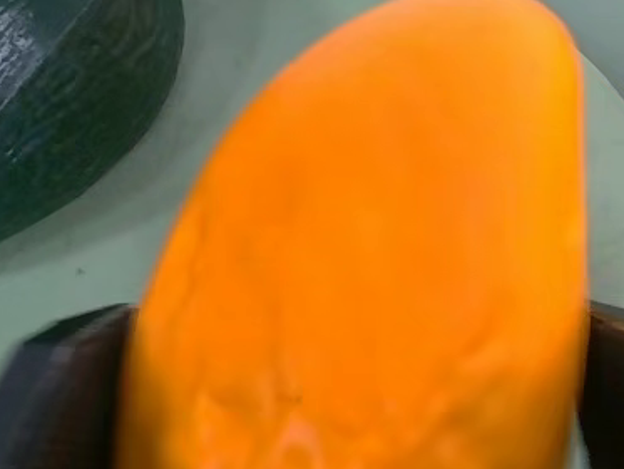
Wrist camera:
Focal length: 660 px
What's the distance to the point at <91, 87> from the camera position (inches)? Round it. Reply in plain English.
The point at <91, 87> sits 4 in from the camera.
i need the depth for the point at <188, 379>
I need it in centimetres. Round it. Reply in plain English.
The distance from the camera to the point at <188, 379> is 7 cm.
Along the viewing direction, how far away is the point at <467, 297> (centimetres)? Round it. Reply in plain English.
The point at <467, 297> appears at a camera distance of 7 cm.
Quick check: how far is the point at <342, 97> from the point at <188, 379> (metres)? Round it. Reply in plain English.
From the point at <342, 97> to the point at <188, 379> it is 0.04 m.
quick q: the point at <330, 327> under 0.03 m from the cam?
Nope
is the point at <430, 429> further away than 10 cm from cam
Nope
